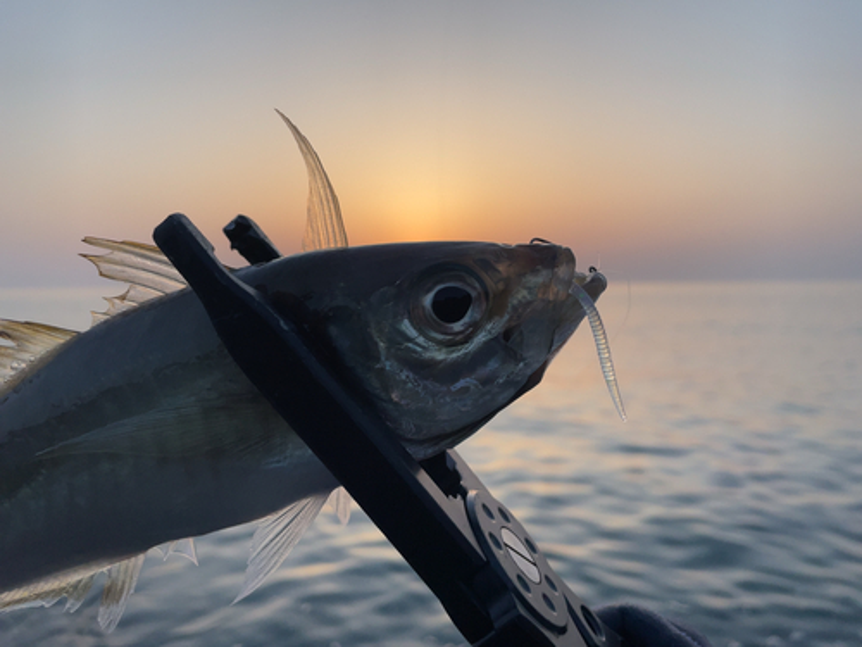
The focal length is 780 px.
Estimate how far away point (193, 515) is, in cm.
15.2
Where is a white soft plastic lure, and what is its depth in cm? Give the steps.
Location: (600, 347)
Edge pixels: (576, 283), (624, 420)
Size in the image = √((624 − 576)² + (420 − 283)²) = 145 px
Actual size ≈ 2.7 cm
Depth = focal length × actual size / size in the image = 780 × 2.7 / 145 = 14.5 cm
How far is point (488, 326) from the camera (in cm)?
14.6
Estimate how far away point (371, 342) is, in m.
0.14
